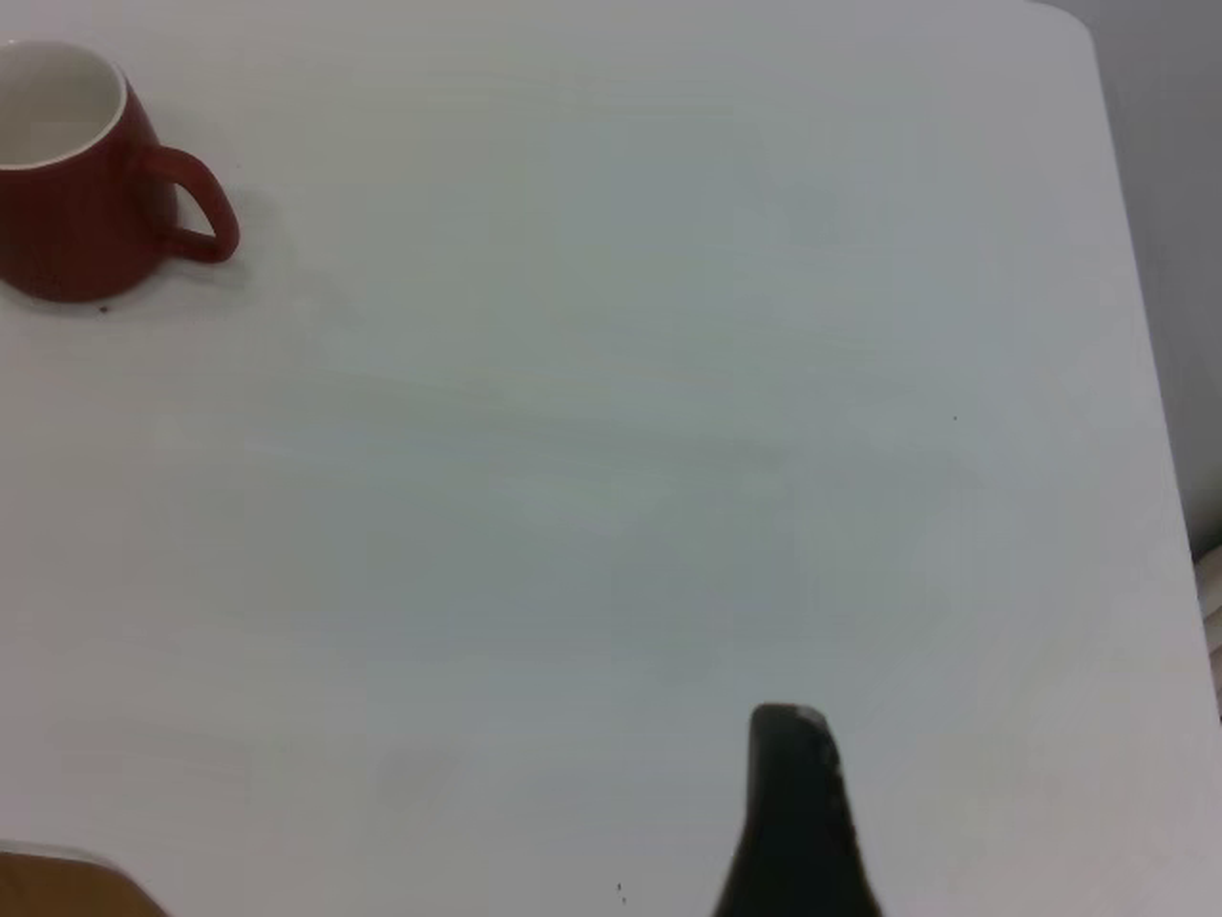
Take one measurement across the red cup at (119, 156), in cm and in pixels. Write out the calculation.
Real size ≈ 10.4 cm
Edges: (119, 71), (119, 291)
Size in pixels = 291 - 71 = 220 px
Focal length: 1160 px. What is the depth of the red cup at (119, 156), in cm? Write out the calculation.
Distance from the camera = focal length · real size / size in pixels = 1160 · 10.4 / 220 = 54.8 cm
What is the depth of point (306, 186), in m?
0.603
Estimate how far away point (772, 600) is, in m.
0.512
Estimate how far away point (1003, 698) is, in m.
0.499
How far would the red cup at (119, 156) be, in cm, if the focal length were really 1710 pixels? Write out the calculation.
Distance from the camera = focal length · real size / size in pixels = 1710 · 10.4 / 220 = 80.8 cm
